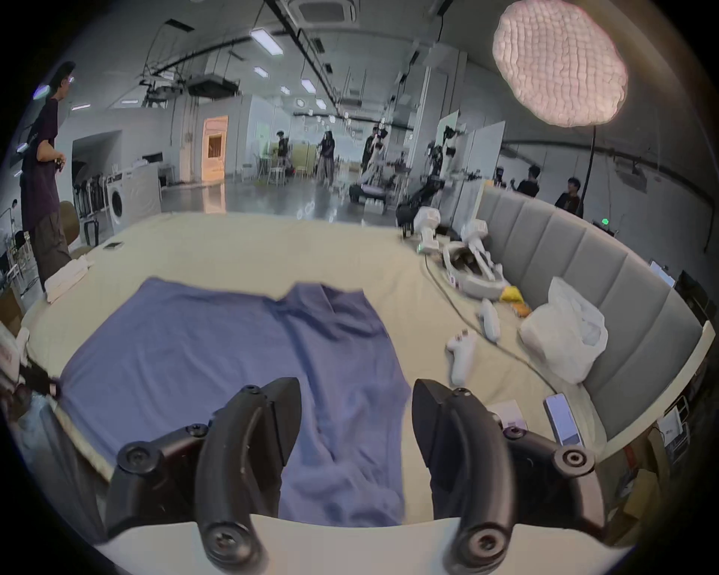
**Question:** What's the 3D distance the spot at x=361, y=206 to the spot at x=361, y=388? Report lengths in millimetres. No need to be exact.
**Answer:** They're about 3704 millimeters apart.

**Question:** What's the 3D distance the spot at x=497, y=241 to the spot at x=545, y=249? Report lengths in millimetres. No need to be exact.
**Answer:** They're about 283 millimeters apart.

**Question:** What's the 3D distance the spot at x=223, y=213 to the spot at x=270, y=323? Report lengths in millimetres. No need to be exact.
**Answer:** They're about 922 millimeters apart.

**Question:** How far does the camera sit from the spot at x=270, y=323? Report lengths in millimetres. No need to be exact.
**Answer:** Close to 389 millimeters.

**Question:** What's the camera depth reading for the spot at x=497, y=241? Report lengths in millimetres. No need to be exact.
**Answer:** Somewhere near 793 millimeters.

